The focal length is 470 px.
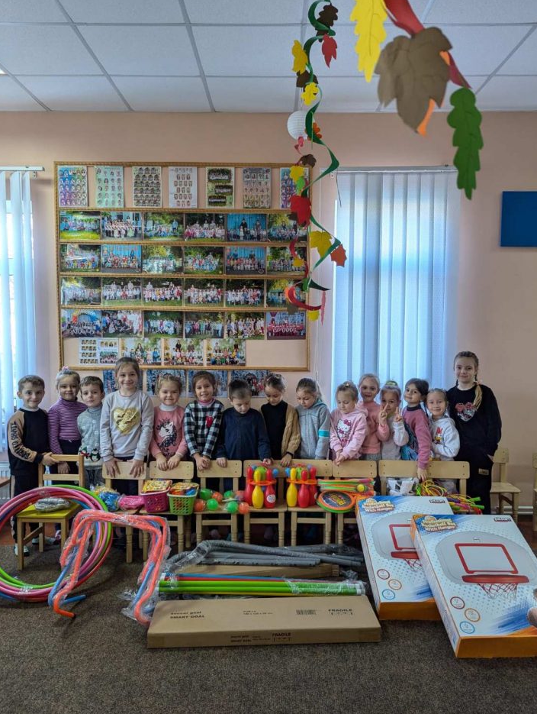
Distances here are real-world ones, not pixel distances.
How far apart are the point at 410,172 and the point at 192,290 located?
6.24 ft

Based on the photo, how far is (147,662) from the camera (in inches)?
80.0

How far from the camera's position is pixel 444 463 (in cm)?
313

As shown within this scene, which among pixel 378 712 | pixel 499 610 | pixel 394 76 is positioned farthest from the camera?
pixel 499 610

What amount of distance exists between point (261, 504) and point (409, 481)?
38.3 inches

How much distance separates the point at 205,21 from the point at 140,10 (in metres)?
0.34

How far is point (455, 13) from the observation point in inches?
100

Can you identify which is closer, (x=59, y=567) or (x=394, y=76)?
(x=394, y=76)

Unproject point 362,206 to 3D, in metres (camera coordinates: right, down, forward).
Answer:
(0.72, -1.16, 3.67)

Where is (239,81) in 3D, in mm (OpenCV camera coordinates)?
(-198, -1850, 3212)

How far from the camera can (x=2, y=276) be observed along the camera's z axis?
3.68 meters

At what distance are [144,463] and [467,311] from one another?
8.89ft

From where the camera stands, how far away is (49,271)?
147 inches

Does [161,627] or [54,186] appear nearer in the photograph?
[161,627]

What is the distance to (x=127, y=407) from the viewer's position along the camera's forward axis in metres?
3.30

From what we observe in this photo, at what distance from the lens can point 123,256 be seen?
372cm

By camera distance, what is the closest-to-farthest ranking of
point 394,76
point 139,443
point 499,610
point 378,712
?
point 394,76 < point 378,712 < point 499,610 < point 139,443

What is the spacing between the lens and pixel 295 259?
258 centimetres

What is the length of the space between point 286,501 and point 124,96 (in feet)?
10.1

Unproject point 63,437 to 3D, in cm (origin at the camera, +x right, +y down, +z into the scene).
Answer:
(-146, 58, 336)

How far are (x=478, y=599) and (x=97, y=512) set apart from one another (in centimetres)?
193

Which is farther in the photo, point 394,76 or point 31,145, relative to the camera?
point 31,145

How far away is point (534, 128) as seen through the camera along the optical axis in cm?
369
